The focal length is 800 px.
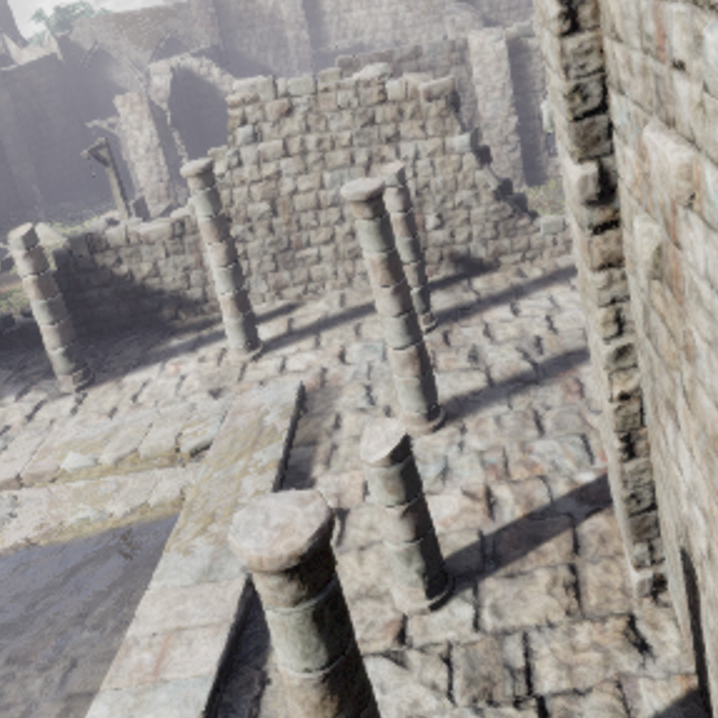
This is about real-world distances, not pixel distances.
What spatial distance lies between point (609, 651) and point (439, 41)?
23088 mm

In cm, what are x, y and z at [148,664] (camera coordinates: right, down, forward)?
(-213, 315, 952)

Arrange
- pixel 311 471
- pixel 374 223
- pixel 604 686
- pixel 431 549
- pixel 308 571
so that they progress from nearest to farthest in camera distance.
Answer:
pixel 308 571 → pixel 604 686 → pixel 431 549 → pixel 374 223 → pixel 311 471

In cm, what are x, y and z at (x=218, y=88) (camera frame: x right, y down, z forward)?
(-649, -1291, 3776)

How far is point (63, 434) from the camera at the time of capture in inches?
584

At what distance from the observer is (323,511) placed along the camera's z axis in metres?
5.06

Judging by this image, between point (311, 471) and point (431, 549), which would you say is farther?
point (311, 471)

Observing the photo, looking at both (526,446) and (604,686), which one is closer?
(604,686)

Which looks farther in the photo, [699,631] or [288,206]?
[288,206]

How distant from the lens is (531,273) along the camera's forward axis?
17.2 meters

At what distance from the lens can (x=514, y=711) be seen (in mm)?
8243

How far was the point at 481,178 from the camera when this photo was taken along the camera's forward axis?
1687 cm

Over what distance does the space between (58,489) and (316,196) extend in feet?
24.6

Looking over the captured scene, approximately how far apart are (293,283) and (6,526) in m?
7.42

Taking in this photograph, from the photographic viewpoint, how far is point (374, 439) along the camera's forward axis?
895cm

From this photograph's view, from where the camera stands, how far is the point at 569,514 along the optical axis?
10330mm

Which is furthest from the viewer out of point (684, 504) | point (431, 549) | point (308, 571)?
point (431, 549)

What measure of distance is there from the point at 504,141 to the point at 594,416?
18417mm

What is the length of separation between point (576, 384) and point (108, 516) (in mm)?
7520

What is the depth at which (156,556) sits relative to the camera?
12087 millimetres

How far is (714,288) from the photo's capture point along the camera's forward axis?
4551mm

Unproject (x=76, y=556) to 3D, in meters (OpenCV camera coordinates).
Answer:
(-3.88, 2.68, 12.59)

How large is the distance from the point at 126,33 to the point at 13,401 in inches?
1379
